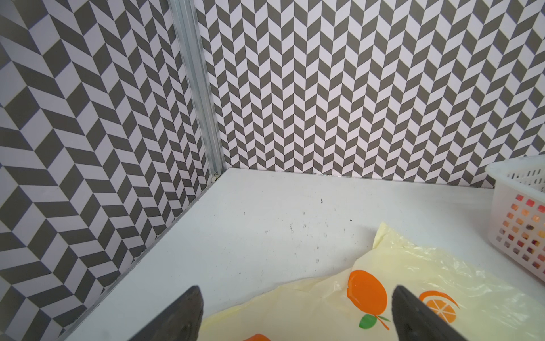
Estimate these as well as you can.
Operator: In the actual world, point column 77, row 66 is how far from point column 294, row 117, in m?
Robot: 0.353 m.
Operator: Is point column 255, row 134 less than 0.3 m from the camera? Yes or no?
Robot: No.
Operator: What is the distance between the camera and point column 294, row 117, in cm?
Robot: 46.3 cm.
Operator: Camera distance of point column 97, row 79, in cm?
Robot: 25.5 cm.
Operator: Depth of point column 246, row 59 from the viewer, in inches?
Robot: 16.6 in.
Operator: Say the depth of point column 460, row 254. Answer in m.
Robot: 0.280 m.
